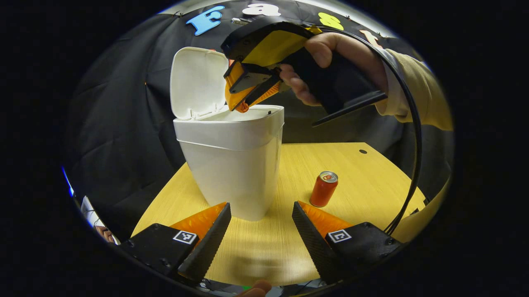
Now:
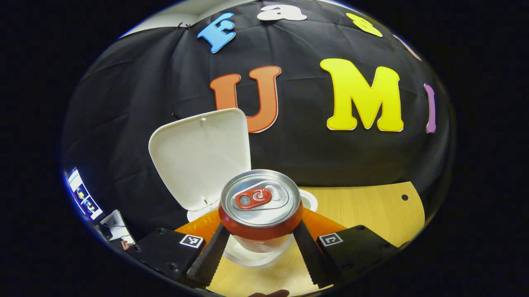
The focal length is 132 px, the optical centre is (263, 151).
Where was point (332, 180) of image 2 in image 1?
[287, 134]
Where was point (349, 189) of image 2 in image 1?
[304, 145]
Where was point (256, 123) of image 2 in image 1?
hidden
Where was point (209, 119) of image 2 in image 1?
[209, 54]
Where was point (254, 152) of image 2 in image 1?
hidden
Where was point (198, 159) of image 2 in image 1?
[197, 77]
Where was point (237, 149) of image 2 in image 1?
[219, 82]
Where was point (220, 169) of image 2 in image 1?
[207, 91]
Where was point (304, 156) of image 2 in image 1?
hidden
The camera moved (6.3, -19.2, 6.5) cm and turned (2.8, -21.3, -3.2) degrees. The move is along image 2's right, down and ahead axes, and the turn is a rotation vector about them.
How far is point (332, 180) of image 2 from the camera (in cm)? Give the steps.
Match in image 1: (287, 134)
Lens distortion: too large to triangulate
Depth: about 50.1 cm
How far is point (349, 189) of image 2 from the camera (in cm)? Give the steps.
Match in image 1: (304, 145)
Lens distortion: too large to triangulate
Depth: about 50.8 cm
